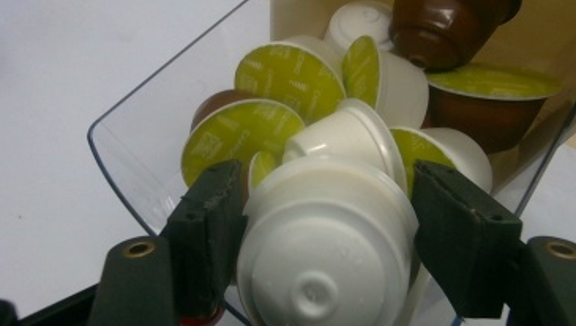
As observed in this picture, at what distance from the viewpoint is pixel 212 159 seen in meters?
0.122

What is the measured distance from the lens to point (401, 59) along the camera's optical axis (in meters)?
0.142

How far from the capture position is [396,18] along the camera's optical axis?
142 millimetres

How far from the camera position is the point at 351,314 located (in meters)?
0.077

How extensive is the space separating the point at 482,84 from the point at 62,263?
25.5cm

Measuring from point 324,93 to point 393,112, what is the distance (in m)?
0.029

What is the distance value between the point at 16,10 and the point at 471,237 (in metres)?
0.494

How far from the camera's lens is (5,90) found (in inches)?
12.03

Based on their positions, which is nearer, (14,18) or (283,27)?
(283,27)

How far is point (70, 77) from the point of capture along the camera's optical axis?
1.065 ft

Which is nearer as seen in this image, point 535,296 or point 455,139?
point 535,296

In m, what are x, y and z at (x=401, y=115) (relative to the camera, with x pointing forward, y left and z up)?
(0.130, -0.043, 0.018)

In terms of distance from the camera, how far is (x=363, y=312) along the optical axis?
0.253ft

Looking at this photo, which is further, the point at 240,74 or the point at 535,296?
the point at 240,74

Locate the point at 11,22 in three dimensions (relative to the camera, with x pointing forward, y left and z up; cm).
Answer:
(36.6, 29.2, 14.9)

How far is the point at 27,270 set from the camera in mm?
216

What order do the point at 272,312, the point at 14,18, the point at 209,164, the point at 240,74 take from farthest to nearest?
the point at 14,18 → the point at 240,74 → the point at 209,164 → the point at 272,312

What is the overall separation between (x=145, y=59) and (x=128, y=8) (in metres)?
0.103

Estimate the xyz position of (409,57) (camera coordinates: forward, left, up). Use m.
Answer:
(0.143, -0.051, 0.045)

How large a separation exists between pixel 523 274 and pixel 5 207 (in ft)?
0.974

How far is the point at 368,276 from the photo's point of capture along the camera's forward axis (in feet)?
0.248

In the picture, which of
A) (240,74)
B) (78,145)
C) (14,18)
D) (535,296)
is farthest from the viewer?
(14,18)
